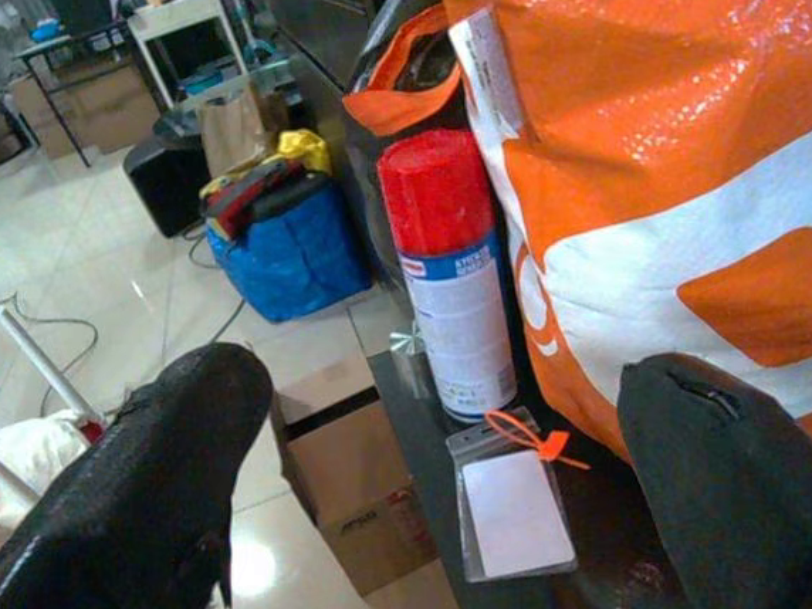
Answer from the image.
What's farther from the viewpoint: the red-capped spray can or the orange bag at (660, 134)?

red-capped spray can

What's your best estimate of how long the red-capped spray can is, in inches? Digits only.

7.6

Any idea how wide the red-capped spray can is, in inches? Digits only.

2.3

